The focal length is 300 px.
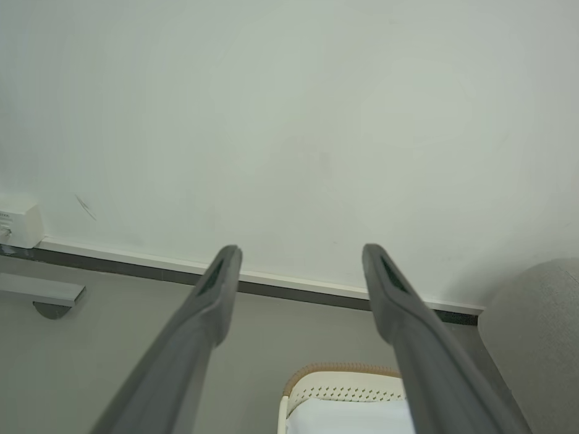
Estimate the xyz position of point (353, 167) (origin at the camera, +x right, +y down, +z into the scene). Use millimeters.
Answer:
(125, -96, 585)

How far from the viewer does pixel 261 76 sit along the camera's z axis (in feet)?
1.656

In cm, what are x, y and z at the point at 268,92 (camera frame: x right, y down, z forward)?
(-3.6, -21.1, 51.7)

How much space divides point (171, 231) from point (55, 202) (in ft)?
0.798

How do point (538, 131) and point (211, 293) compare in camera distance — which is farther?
point (538, 131)

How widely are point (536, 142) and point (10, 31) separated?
0.934 meters

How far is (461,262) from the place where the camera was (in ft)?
2.308

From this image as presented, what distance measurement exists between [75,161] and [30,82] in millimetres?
146

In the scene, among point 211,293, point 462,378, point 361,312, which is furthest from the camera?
point 361,312

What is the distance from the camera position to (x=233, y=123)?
0.544m

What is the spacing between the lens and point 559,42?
1.539 ft

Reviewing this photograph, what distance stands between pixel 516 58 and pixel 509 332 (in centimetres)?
49.8

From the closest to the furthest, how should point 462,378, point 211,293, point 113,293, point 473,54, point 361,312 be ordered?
point 462,378, point 211,293, point 473,54, point 113,293, point 361,312

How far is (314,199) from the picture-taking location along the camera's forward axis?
0.621m

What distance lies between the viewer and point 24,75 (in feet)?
1.655

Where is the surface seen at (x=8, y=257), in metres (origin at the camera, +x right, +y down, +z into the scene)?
(-0.663, 0.096, 0.687)

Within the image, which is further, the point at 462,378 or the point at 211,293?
the point at 211,293

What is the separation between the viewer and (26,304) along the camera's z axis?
0.599 metres

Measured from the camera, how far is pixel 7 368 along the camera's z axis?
0.492m

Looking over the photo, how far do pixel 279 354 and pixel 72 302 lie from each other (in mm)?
414

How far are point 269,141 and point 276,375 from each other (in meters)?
0.457

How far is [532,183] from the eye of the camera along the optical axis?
59.5 centimetres
